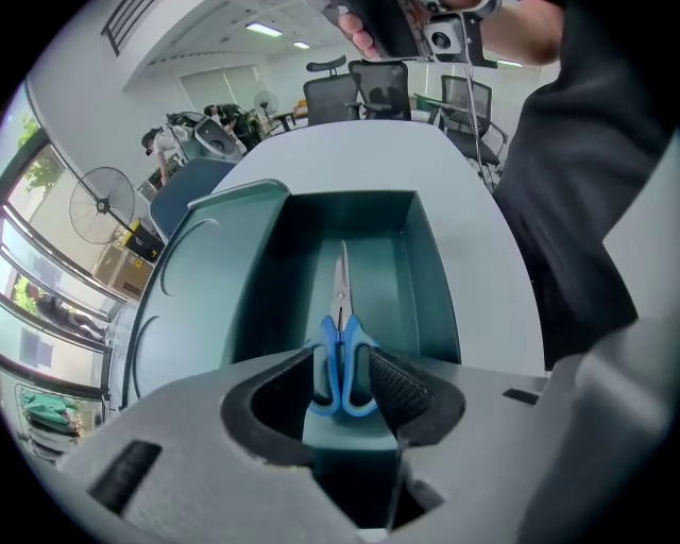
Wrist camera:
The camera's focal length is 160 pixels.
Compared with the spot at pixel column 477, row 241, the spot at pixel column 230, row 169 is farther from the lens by 13.0 inches.
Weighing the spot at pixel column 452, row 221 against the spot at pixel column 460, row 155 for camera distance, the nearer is the spot at pixel column 452, row 221.
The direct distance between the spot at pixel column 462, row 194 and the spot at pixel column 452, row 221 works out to 2.9 inches.
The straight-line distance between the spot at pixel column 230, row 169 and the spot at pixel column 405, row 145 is 24.4 inches.
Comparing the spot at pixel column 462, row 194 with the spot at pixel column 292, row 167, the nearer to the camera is the spot at pixel column 462, row 194.
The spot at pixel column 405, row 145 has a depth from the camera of 11.6 inches.
